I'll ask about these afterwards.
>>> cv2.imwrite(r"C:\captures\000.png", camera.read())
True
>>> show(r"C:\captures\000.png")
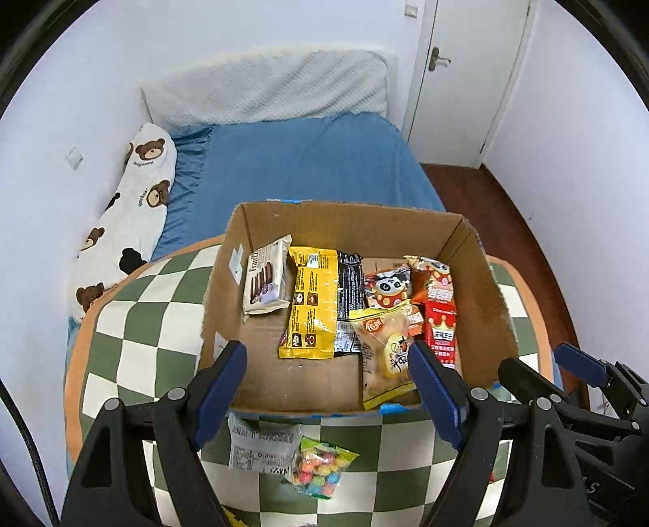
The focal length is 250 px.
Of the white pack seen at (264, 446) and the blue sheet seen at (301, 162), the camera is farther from the blue sheet.
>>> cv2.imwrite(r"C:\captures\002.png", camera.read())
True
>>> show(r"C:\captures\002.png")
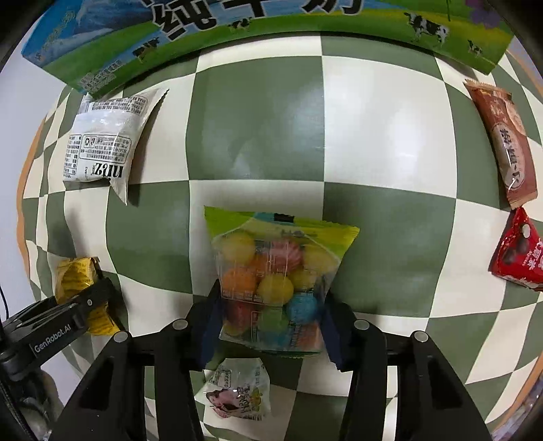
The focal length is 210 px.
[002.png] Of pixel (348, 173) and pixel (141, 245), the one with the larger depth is pixel (141, 245).
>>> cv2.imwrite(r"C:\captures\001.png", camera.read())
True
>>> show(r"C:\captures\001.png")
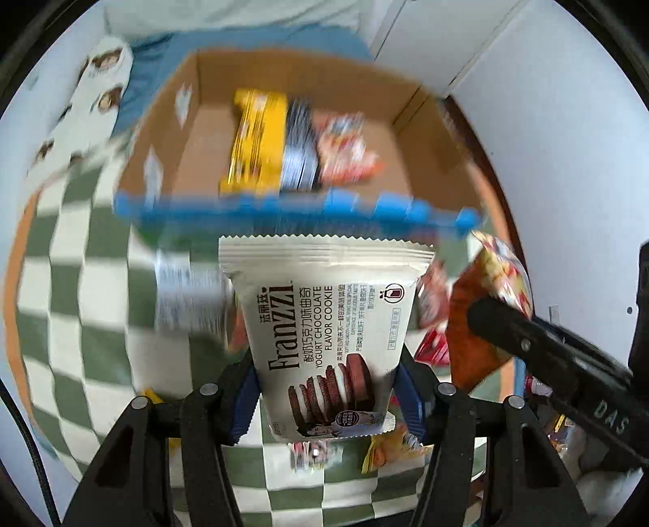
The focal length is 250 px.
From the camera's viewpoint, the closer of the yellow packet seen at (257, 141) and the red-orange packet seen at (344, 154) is the yellow packet.
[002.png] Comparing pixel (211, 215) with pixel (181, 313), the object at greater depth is pixel (181, 313).
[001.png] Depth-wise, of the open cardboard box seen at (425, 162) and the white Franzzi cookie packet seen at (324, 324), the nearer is the white Franzzi cookie packet.
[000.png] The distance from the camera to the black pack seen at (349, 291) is 321 millimetres.
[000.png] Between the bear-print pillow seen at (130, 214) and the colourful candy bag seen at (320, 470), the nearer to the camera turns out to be the colourful candy bag.
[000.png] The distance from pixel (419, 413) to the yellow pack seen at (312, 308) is 201 millimetres.
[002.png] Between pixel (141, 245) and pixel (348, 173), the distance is 135 millimetres.
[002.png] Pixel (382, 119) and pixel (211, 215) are 100 millimetres apart.
